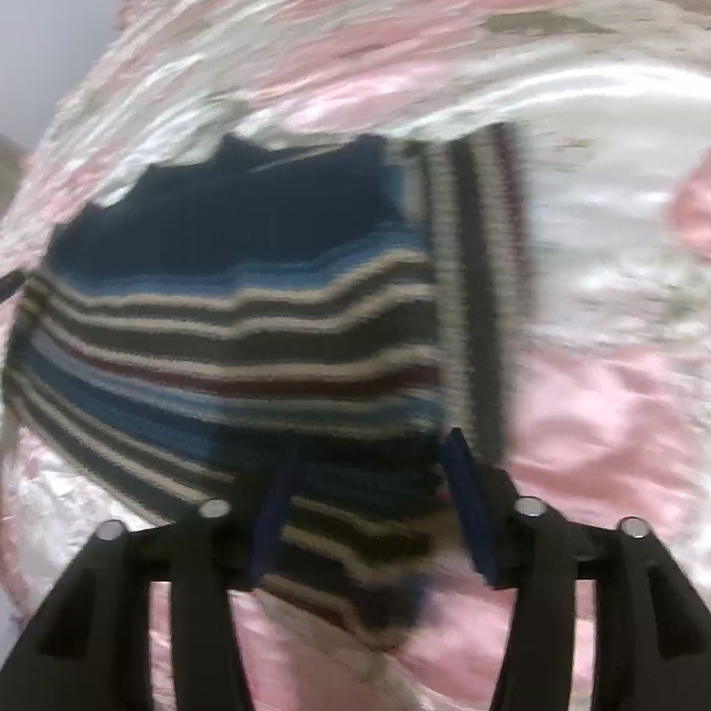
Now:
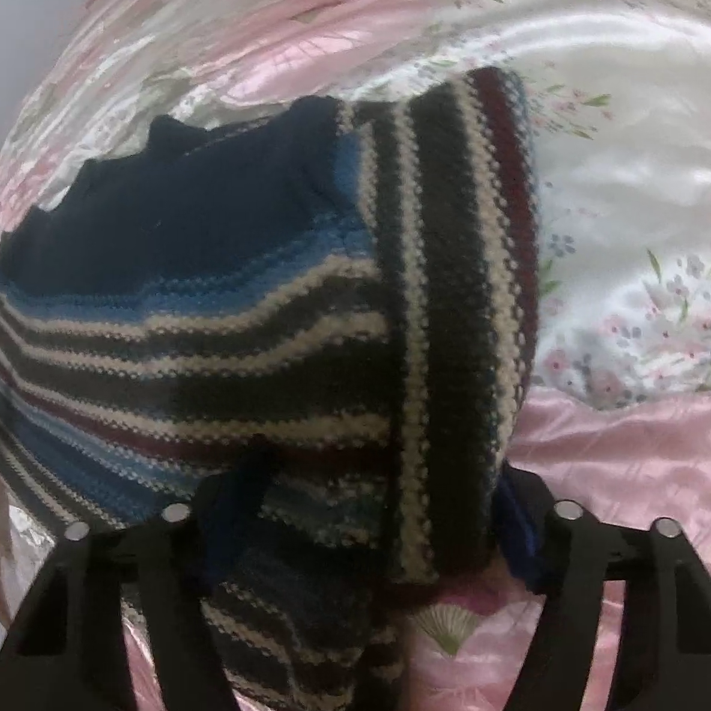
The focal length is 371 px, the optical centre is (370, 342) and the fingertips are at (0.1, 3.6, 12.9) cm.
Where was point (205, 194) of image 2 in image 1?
[286, 202]
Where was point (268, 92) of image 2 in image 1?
[325, 123]
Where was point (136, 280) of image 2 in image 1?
[225, 262]
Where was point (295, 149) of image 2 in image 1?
[359, 174]
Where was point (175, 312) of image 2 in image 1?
[263, 287]
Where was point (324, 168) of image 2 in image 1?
[384, 190]
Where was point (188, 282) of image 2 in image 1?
[274, 265]
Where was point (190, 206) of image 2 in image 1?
[272, 209]
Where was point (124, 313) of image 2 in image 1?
[213, 288]
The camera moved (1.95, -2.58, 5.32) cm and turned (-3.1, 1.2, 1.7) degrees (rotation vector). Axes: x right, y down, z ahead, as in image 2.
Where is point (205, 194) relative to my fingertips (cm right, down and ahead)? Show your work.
Match in image 1: (286, 202)
Lens distortion: too large to triangulate
Depth by eye ≈ 15.5 cm
Right of the camera ≈ -7.9 cm
Down from the camera ≈ -7.1 cm
From the fingertips = (right, down, depth) - fingertips = (-7.9, -7.1, 15.5) - (0.1, 3.6, 12.9) = (-8.0, -10.7, 2.6) cm
Would closing now pinch that exact spot? no
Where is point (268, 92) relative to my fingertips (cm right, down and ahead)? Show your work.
Match in image 1: (325, 123)
Lens distortion: too large to triangulate
Depth by eye ≈ 18.7 cm
Right of the camera ≈ -6.4 cm
Down from the camera ≈ -15.6 cm
From the fingertips = (right, down, depth) - fingertips = (-6.4, -15.6, 18.7) - (0.1, 3.6, 12.9) = (-6.5, -19.2, 5.8) cm
Would closing now pinch that exact spot? no
